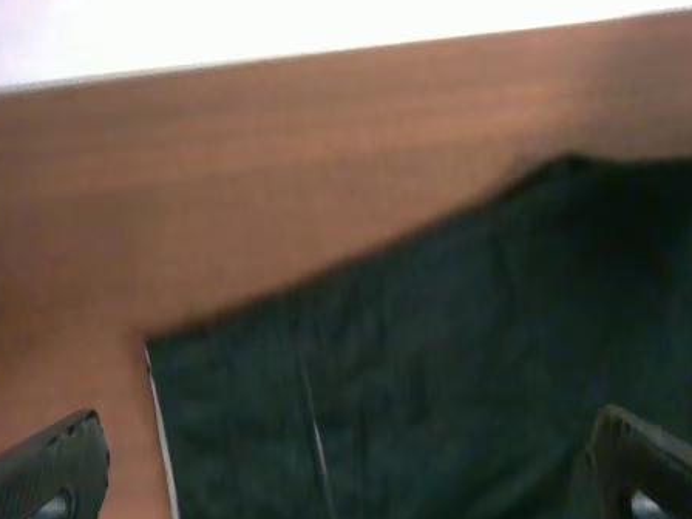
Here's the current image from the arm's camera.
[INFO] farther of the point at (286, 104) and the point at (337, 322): the point at (286, 104)
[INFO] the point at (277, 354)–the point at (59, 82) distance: 0.393 meters
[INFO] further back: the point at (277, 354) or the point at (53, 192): the point at (53, 192)
